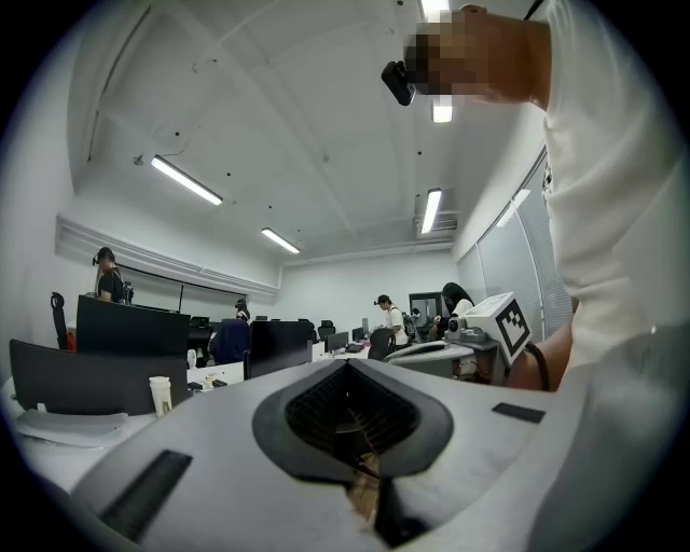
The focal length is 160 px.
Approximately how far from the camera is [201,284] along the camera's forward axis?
3.272 m

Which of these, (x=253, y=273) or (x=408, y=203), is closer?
(x=408, y=203)

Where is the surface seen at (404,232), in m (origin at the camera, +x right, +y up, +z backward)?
(1.625, 1.145, -4.160)

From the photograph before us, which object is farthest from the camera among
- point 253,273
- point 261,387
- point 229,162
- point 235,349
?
point 253,273

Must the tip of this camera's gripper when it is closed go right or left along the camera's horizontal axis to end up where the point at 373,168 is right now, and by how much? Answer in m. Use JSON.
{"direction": "right", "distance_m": 0.501}

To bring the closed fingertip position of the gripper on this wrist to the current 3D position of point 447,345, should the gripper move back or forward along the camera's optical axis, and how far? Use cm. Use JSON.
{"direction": "forward", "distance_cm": 8.4}

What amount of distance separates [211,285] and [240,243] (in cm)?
137.3

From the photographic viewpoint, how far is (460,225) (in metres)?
2.925

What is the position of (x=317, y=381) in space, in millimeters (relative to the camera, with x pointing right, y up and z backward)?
(-15, -58, -79)

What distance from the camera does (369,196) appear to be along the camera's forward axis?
321.5cm

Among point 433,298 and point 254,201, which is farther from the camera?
point 433,298

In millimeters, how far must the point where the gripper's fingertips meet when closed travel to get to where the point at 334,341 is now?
2263

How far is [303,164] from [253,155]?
836 millimetres

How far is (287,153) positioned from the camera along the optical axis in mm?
2110

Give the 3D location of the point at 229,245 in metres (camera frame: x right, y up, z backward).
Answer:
(-2.983, 0.756, -3.629)

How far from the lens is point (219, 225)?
3.397m

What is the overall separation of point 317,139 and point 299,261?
347.7 cm

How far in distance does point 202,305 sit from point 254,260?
1.891 m

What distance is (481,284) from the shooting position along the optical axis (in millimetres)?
2294

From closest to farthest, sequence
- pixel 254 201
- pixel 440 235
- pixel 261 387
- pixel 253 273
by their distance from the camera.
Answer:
pixel 261 387, pixel 254 201, pixel 440 235, pixel 253 273

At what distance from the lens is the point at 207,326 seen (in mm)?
2311

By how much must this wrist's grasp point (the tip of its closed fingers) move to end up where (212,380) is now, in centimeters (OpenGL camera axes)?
(-97.8, -72.5, -75.6)

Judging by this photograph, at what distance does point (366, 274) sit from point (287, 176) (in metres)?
2.963

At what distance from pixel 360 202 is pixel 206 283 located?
4240mm

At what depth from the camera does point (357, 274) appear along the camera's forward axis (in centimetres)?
439.9

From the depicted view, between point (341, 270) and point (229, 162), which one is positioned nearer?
point (229, 162)

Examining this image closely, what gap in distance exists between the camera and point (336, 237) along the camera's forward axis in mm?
4642
